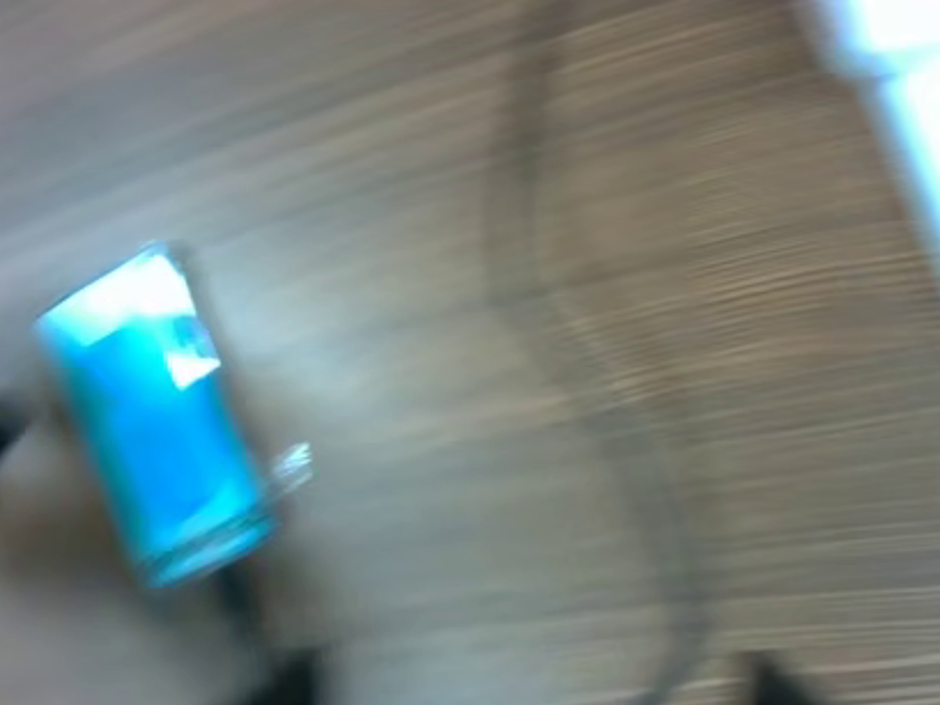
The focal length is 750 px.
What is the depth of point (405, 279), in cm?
31.8
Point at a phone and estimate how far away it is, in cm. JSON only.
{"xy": [122, 336], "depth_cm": 33.9}
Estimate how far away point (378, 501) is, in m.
0.327
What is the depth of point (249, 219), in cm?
33.1
